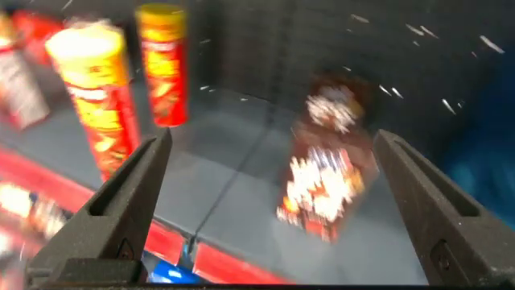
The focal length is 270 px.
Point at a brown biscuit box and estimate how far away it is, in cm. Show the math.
Pixel: (331, 171)
Edges: (287, 172), (365, 188)
Size in pixels = √((365 - 287)² + (188 - 172)²) = 80 px
Real size ≈ 9.0 cm
Depth = focal length × real size / size in pixels = 270 × 9.0 / 80 = 30.4 cm
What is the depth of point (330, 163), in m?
0.289
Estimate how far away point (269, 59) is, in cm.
47.4
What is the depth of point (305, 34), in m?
0.425
